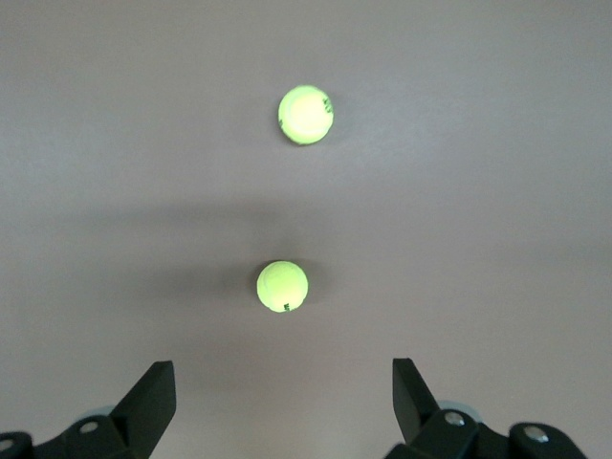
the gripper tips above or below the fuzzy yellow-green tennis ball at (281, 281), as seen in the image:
below
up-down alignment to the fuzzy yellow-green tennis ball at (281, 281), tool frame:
down: 41mm
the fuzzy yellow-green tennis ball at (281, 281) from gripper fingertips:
312mm
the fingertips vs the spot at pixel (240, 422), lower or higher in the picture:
higher
